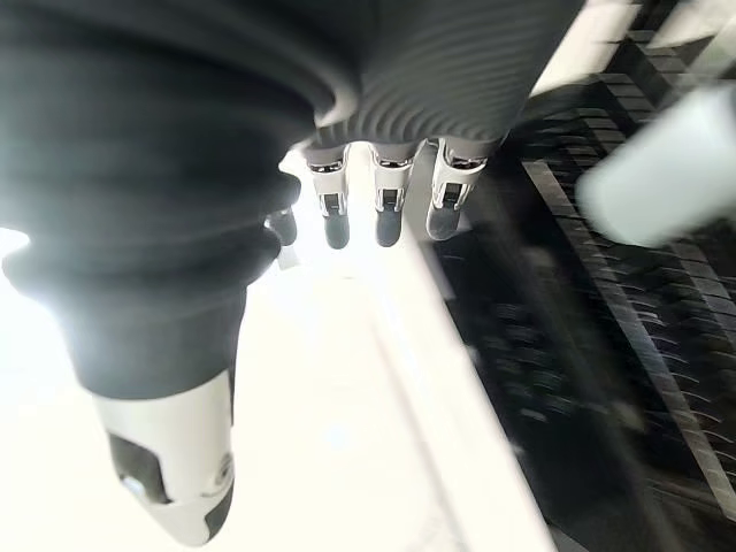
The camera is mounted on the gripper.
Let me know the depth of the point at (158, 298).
Close to 52 millimeters.

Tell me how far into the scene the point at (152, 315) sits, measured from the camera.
Around 52 millimeters.

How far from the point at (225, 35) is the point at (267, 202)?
I'd say 24 millimeters.

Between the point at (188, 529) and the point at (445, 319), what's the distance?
Close to 316 millimeters.

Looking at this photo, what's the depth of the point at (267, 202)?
It's roughly 61 millimeters from the lens.

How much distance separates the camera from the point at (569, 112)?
About 436 millimeters from the camera.

